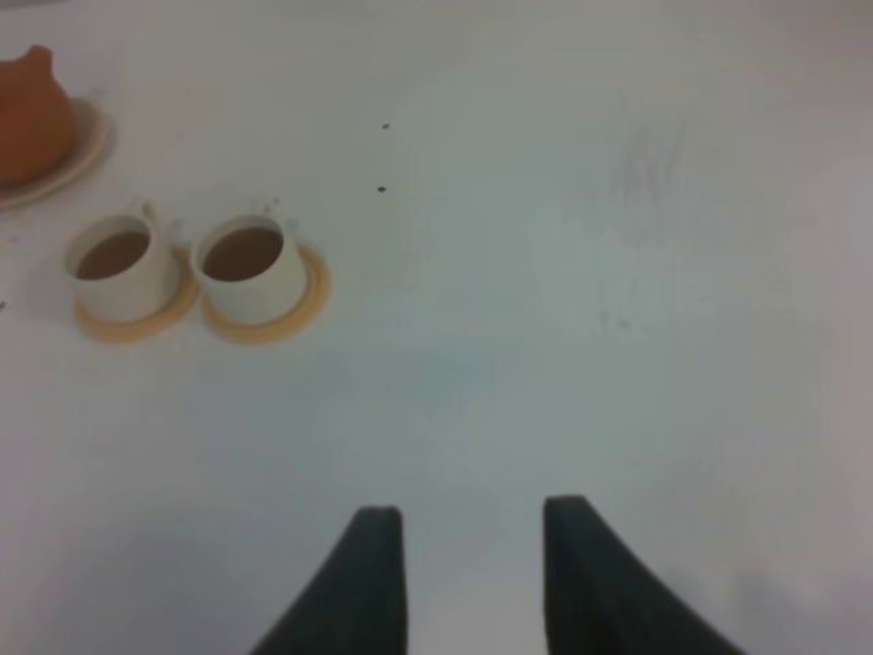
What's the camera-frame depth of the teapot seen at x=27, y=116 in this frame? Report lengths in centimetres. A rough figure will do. 53
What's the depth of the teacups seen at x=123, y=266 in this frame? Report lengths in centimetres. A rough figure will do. 46
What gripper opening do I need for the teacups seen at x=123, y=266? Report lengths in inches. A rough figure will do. 2
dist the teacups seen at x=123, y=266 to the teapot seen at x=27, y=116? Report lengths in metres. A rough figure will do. 0.15
